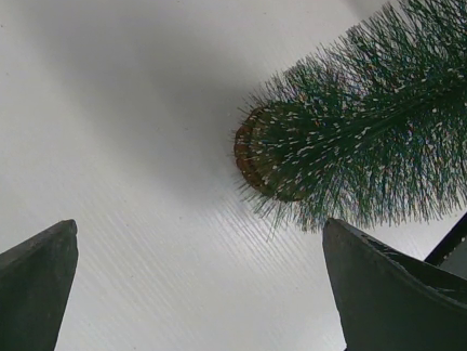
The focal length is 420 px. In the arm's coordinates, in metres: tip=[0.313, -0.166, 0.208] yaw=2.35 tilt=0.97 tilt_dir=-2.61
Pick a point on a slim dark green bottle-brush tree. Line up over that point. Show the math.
Slim dark green bottle-brush tree: pixel (415, 117)
Spot straight below the gripper: (119, 210)
Error right in the image ≈ 0.121 m
Error up in the image ≈ 0.049 m
Image right, in the arm's axes = (cos(yaw), sin(yaw)) = (cos(2.35), sin(2.35)) = (-0.703, 0.711)
Image up, in the arm's axes = (-sin(yaw), cos(yaw)) = (-0.711, -0.703)
Move = error right × image right + error up × image up = 0.121 × (-0.703, 0.711) + 0.049 × (-0.711, -0.703) = (-0.120, 0.052) m
New position = tip + move = (0.313, -0.166) + (-0.120, 0.052) = (0.193, -0.114) m
Distance to move = √((-0.120)² + 0.052²) = 0.131 m
Lined up before the move (within 0.02 m)? 0.131 ≥ 0.02, so no
